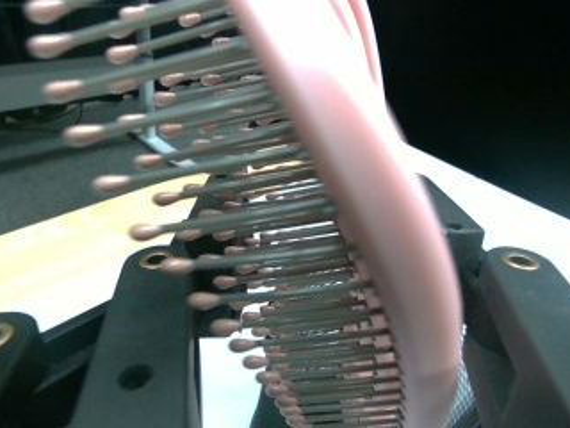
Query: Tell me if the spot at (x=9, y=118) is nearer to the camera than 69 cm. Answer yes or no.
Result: no
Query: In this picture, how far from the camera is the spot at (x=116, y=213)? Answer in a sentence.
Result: The camera is 35.8 cm from the spot at (x=116, y=213).
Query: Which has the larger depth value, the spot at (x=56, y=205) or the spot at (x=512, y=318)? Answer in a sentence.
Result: The spot at (x=56, y=205) is farther.
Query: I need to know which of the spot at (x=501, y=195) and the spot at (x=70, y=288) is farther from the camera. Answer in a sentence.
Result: The spot at (x=501, y=195) is more distant.
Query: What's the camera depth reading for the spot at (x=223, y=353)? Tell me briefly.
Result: Maybe 24.0 cm.
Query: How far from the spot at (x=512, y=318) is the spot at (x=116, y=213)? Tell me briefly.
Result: 35.3 cm or so.
